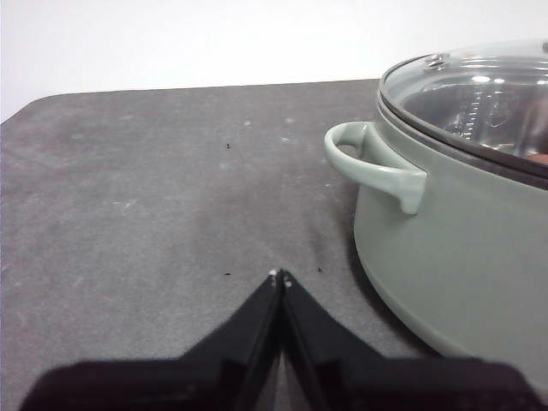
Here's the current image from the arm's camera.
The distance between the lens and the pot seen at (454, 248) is 7.4 in.
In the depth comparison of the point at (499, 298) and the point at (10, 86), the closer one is the point at (499, 298).
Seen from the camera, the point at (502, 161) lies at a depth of 6.2 in.
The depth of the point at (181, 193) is 15.9 in.
